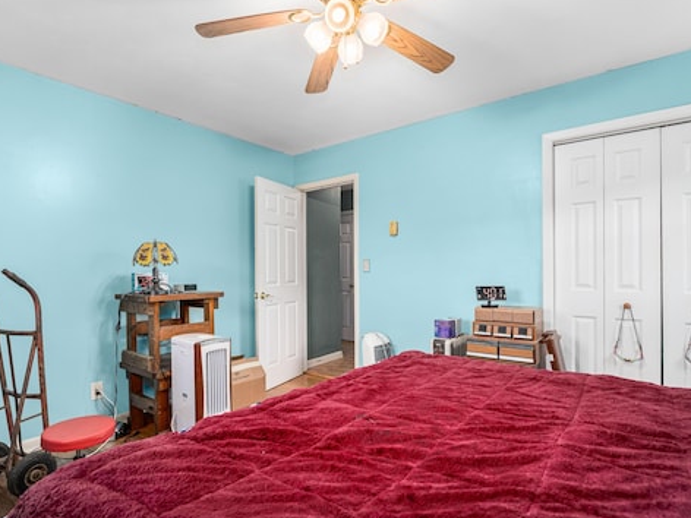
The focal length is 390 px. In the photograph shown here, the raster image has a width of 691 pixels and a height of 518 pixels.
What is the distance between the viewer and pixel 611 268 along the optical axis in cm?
274

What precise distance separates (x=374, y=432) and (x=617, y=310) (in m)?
2.41

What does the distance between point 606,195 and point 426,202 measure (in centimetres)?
136

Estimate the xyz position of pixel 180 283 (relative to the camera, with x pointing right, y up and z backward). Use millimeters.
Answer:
(-1427, -208, -3369)

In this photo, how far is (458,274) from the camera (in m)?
3.36

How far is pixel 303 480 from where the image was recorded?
0.88 m

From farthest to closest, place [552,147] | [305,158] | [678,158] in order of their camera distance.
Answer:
[305,158], [552,147], [678,158]

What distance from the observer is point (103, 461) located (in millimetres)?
966

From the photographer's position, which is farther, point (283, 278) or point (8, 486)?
point (283, 278)

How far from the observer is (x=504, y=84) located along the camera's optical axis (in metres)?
2.88

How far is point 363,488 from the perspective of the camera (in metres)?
0.85

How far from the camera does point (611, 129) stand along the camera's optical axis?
8.84 feet

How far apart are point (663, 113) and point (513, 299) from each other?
1.55 m

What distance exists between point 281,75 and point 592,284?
263cm

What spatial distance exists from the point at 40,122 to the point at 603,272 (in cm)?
401

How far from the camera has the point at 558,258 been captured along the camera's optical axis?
9.58 feet

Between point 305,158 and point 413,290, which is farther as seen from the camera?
point 305,158

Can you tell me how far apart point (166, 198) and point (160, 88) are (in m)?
0.88

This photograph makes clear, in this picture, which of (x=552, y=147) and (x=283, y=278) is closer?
(x=552, y=147)

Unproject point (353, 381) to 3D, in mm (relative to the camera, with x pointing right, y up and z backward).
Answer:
(31, -504, -1619)

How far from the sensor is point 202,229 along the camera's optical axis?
11.7ft

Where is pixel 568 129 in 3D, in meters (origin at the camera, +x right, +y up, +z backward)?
(1.62, 0.94, -2.84)

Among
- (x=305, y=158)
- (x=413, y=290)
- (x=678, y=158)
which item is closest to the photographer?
(x=678, y=158)
